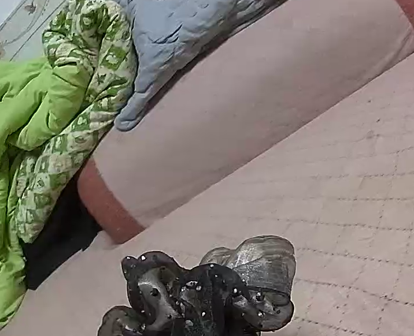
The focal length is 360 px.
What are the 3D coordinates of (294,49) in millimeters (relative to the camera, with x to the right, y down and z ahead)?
(143, -202, 559)

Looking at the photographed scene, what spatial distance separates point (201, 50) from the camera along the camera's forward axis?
1.976 ft

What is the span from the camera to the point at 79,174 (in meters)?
0.693

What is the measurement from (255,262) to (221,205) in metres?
0.375

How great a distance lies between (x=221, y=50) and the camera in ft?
1.969

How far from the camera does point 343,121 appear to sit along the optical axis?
477 millimetres

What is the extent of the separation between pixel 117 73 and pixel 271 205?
1.245 ft

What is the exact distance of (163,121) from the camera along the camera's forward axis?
24.48 inches

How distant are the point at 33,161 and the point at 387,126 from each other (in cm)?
70.6

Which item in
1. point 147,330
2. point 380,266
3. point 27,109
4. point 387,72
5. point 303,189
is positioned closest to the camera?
point 147,330

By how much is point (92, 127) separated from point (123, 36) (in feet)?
0.601

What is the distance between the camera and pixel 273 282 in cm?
12.7

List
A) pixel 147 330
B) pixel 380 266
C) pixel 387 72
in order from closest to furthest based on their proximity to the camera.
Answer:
pixel 147 330 < pixel 380 266 < pixel 387 72

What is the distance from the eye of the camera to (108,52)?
61.0 cm

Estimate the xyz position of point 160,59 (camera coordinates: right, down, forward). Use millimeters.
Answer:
(-77, -188, 585)

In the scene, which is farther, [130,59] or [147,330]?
[130,59]

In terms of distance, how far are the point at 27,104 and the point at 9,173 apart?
7.38 inches

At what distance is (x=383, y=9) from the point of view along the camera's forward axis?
0.514 meters

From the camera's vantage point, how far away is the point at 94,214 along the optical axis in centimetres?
70.0

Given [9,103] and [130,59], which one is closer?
[130,59]

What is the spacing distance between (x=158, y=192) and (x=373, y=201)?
0.418m

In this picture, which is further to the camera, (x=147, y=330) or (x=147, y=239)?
(x=147, y=239)

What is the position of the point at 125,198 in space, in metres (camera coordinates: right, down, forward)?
(-0.153, 0.056, 0.657)
